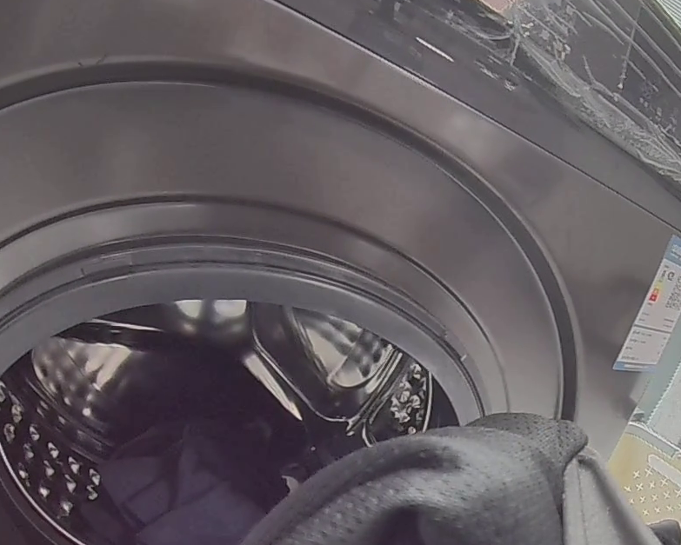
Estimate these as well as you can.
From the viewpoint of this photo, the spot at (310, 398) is 58.8 centimetres away.
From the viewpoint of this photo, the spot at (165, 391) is 51.5 centimetres away.
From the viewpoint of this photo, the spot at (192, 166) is 17.7 centimetres away.
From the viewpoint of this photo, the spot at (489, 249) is 22.0 centimetres away.
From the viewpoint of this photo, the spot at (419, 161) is 19.3 centimetres away.
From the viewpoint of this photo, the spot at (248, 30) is 15.4 centimetres away.
